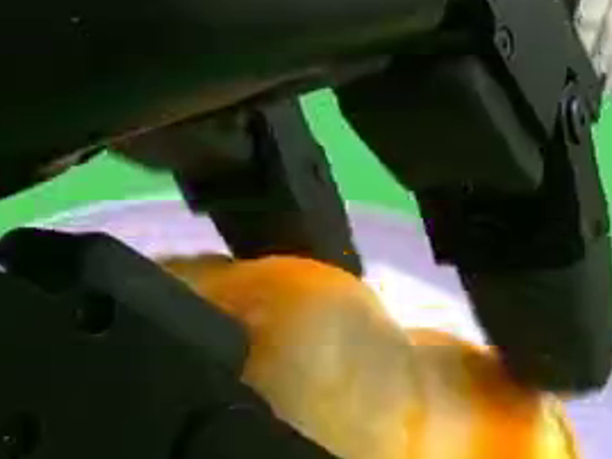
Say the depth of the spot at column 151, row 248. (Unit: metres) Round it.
About 0.27 metres.
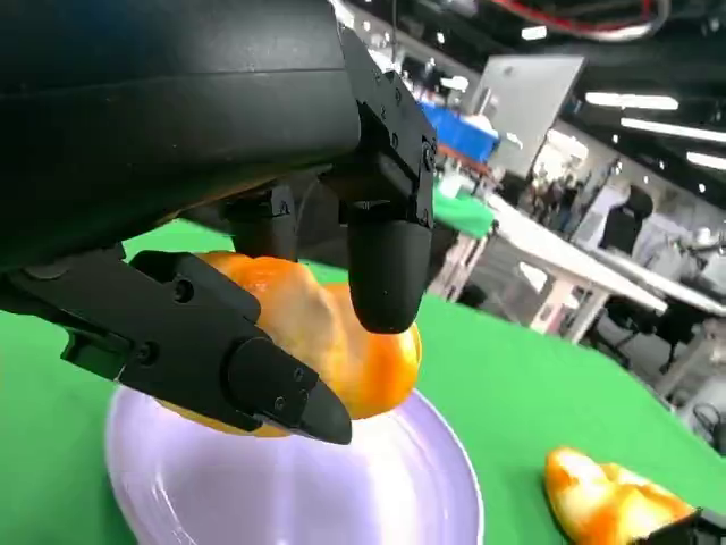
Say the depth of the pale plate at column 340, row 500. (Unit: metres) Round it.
About 0.23 metres.
